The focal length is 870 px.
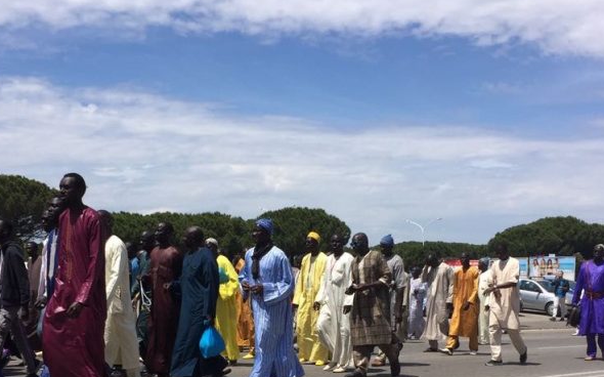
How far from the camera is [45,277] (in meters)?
9.09

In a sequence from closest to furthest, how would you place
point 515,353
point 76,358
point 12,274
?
point 76,358 < point 12,274 < point 515,353

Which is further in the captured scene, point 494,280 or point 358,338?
point 494,280

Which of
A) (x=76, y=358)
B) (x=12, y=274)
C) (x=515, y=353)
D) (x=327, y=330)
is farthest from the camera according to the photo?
(x=515, y=353)

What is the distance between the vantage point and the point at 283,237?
54.6m

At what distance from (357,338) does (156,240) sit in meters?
2.93

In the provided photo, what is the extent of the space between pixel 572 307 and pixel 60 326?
31.5 feet

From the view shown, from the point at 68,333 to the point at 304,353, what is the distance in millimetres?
6641

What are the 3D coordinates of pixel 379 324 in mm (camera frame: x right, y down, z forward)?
(967, 1699, 10874)

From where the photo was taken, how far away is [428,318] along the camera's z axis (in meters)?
16.1

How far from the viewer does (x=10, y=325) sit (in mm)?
9793

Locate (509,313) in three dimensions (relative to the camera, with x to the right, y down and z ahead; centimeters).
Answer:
(310, 188, 1304)

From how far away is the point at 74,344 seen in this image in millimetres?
7237

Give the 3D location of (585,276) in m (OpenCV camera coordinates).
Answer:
(4.70, 1.45, 14.48)

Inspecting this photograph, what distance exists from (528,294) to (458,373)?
75.4 feet

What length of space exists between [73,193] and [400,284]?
21.2ft

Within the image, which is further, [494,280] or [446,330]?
[446,330]

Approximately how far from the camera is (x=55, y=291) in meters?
7.39

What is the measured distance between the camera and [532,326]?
27.6 m

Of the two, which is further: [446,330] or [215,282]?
[446,330]

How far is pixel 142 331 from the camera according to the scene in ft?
37.2

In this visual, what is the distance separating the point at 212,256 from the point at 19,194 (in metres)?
25.8

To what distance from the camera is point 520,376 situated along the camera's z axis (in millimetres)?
11388
